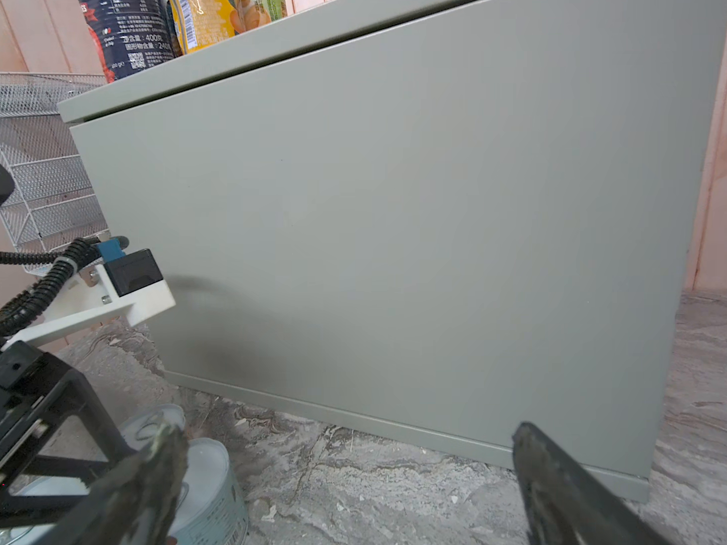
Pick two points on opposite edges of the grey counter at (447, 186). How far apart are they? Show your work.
Physical span ≈ 53.7 cm
Endpoints: (64, 121), (692, 228)
Apparent span = √((692 - 64)² + (228 - 121)²) = 637 px
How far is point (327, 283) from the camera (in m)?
0.295
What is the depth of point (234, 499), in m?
0.267
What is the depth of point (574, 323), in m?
0.222
